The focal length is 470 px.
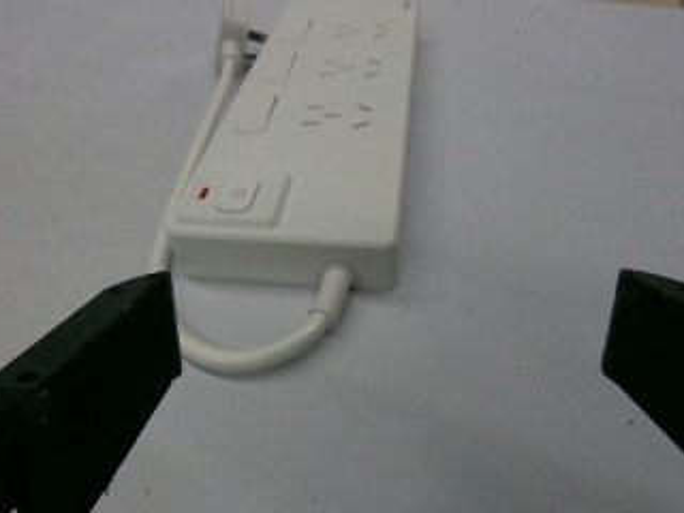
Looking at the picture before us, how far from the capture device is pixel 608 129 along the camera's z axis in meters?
0.229

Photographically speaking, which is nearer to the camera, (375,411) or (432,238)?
(375,411)

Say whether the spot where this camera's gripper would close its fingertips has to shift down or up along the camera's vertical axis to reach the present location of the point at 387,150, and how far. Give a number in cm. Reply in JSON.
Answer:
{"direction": "up", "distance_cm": 5.0}

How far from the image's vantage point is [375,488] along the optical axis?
12.9 centimetres

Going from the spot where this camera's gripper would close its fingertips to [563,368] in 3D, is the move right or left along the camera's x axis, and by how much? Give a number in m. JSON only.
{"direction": "right", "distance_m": 0.061}

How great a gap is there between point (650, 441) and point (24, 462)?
0.151 m

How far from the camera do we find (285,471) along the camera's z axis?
134 mm

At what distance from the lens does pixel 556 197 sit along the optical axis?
200 millimetres

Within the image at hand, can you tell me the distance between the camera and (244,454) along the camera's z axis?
138mm

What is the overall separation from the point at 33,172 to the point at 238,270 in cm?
14.2

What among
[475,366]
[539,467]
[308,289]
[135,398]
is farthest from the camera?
[308,289]

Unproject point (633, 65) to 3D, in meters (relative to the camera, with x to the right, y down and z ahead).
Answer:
(0.171, -0.112, 0.267)

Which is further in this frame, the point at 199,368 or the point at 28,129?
the point at 28,129

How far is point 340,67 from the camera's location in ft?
0.783

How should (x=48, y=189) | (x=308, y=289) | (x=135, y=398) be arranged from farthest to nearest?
(x=48, y=189) → (x=308, y=289) → (x=135, y=398)

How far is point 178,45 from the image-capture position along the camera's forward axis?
32.4 cm

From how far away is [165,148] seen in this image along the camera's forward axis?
24.4 centimetres

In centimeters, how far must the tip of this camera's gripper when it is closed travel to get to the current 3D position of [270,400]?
6.3

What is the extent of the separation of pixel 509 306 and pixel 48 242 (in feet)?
0.635

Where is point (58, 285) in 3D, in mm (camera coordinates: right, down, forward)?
(-113, 12, 187)

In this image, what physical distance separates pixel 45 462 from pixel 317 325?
99mm

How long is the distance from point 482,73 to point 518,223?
0.124 metres

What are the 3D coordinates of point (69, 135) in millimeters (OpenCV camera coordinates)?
(-151, -67, 259)

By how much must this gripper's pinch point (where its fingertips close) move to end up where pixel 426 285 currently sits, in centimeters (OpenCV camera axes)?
(2.1, 0.4, 6.2)

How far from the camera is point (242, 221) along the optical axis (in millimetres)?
166

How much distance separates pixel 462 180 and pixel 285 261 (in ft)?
0.309

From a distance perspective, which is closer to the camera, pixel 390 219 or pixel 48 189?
pixel 390 219
